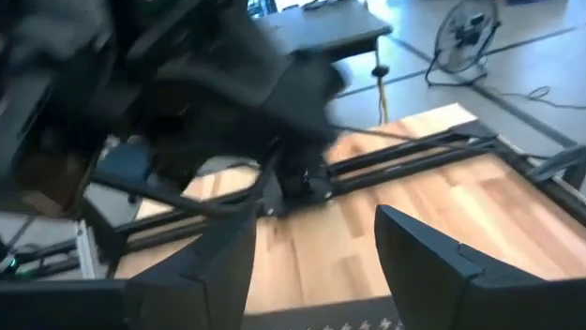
which is deeper the point at column 86, row 260 or the point at column 477, row 14
A: the point at column 477, row 14
B: the point at column 86, row 260
Answer:
A
Can you measure the point at column 307, row 236 to the point at column 438, row 308?
A: 131.0 centimetres
B: 76.9 centimetres
C: 45.1 centimetres
Answer:
C
How far from the camera would you say the point at column 308, row 226 is?
A: 53.0 centimetres
B: 30.6 centimetres
Answer:
A
Please tell me the depth of the point at column 438, row 308 as seen from the camera.
A: 7.1 centimetres
B: 10.8 centimetres
Answer:
A
Does the point at column 362, row 206 or the point at column 353, row 32 sit farther from the camera?
A: the point at column 353, row 32
B: the point at column 362, row 206
Answer:
A
From where this photo was taken, how far away is the point at column 307, row 236?
A: 51.3 centimetres
B: 30.5 centimetres
Answer:
A
